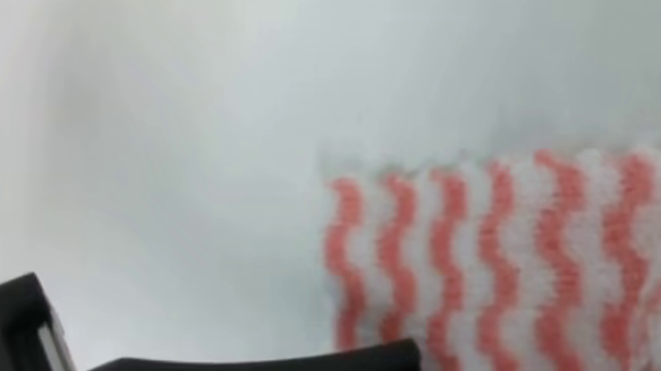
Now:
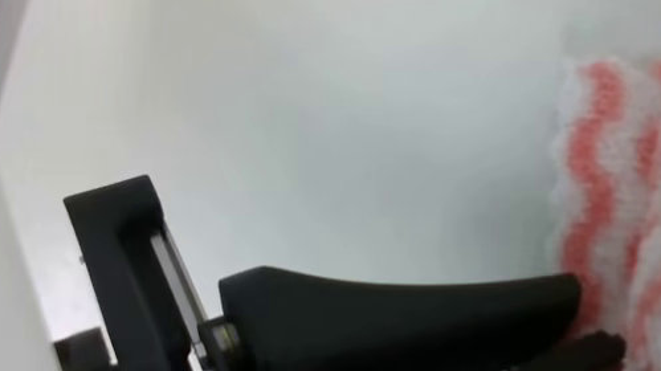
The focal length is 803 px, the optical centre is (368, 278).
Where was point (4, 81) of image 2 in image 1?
out of view
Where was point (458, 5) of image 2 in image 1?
[265, 137]
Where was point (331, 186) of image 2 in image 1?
[179, 290]
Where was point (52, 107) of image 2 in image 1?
out of view
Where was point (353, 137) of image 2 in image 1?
[193, 248]
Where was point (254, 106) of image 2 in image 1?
[113, 225]
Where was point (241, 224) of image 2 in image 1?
[109, 328]
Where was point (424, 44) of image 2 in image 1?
[242, 169]
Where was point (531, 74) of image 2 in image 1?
[324, 192]
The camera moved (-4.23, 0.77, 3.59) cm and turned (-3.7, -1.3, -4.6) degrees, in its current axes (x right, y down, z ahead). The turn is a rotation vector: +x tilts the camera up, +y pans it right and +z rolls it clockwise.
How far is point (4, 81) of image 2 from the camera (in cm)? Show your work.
Same point in image 1: out of view, so can't triangulate
Depth ≈ 28.1 cm
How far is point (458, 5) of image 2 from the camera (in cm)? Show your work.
Same point in image 1: (265, 137)
Lens distortion: small
Without the rotation = (265, 137) rotated by (3.7, 1.3, 4.6) degrees = (296, 76)
Disparity in x = 296 - 458 = -162 px
Pixels from centre = 296 - 368 = -72 px
Depth = (focal length * move right - pixels from centre * move ahead) / disparity = (803 * (-4.23) - (-72) * 3.59) / (-162) = (-3396.69 - (-258.48)) / (-162) = -3138.21 / (-162) = 19.4 cm
